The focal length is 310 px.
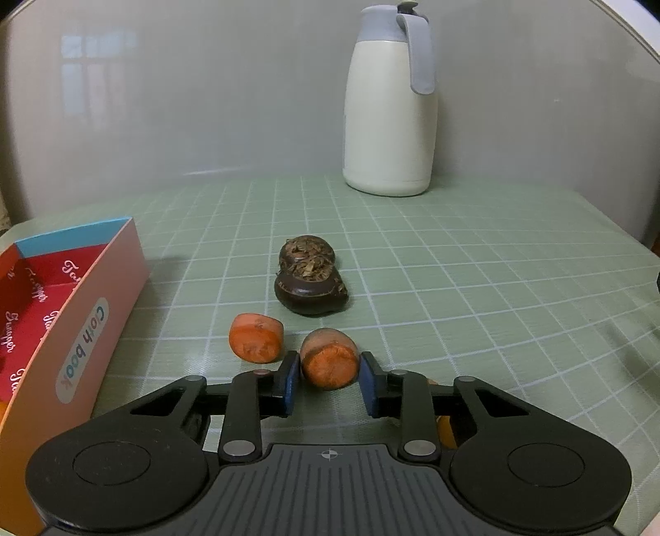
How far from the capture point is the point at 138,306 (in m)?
0.216

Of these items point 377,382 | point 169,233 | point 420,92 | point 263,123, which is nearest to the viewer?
point 377,382

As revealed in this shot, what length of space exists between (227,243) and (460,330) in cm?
22.8

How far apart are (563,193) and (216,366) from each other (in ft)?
2.370

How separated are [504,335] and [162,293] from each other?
26.7 cm

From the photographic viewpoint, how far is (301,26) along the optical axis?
355 mm

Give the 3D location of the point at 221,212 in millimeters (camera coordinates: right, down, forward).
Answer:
(-134, -90, 362)

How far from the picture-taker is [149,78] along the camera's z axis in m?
0.367

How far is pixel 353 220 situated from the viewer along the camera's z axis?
0.339m

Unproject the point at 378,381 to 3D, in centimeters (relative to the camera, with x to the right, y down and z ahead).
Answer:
(1.8, 3.5, 10.7)

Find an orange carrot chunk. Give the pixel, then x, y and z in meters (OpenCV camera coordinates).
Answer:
(329, 363), at (0.000, 0.035, 0.136)

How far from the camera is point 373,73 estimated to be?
313mm

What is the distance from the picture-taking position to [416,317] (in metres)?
0.211

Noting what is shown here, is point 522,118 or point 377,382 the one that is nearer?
point 377,382

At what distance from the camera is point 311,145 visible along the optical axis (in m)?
0.474

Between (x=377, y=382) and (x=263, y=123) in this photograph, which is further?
(x=263, y=123)

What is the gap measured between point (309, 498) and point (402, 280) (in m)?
0.215

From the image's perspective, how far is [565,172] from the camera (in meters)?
0.514
